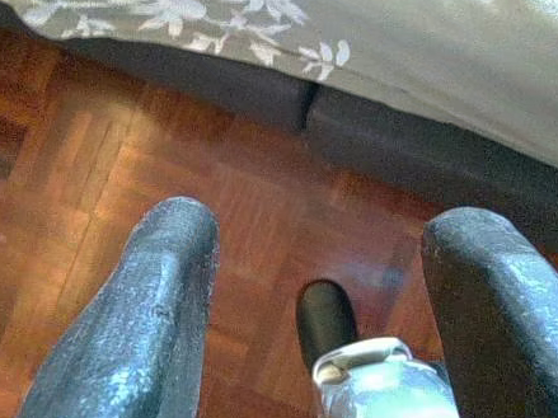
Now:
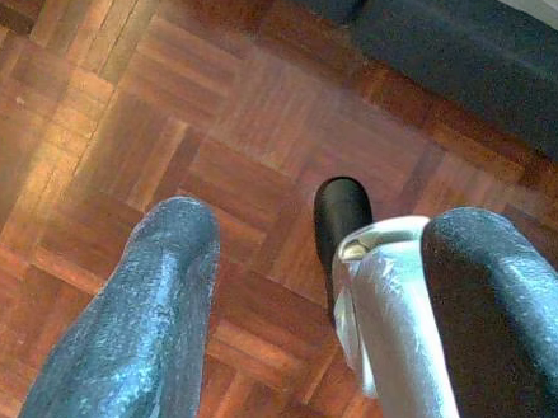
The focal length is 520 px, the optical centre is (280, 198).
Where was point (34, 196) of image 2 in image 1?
[20, 329]
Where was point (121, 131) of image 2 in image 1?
[100, 258]
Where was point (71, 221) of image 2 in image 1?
hidden
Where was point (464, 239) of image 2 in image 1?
on the gripper
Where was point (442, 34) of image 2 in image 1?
[377, 150]
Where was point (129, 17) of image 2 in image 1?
[100, 149]
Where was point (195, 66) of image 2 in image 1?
[165, 188]
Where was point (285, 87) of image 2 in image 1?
[253, 198]
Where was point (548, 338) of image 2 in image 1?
on the gripper
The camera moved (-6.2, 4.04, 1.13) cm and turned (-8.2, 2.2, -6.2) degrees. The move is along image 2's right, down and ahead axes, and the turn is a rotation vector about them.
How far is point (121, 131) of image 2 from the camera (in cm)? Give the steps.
In image 1: (100, 258)
Lens distortion: small
With the camera's turn undone = (100, 258) rotated by (8.2, -2.2, 6.2) degrees = (77, 163)
Shift in x = 77 − 121 = -44 px
Pixels from centre = 77 − 280 = -203 px
Depth = (focal length × move right − pixels from centre × move ahead) / shift = (520 × (-6.2) − (-203) × 1.13) / (-44) = (-3224 − (-229.39)) / (-44) = -2994.61 / (-44) = 68.1 cm
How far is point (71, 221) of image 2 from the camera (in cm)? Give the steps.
In image 1: hidden, so can't triangulate
Depth by eye ≈ 67.8 cm
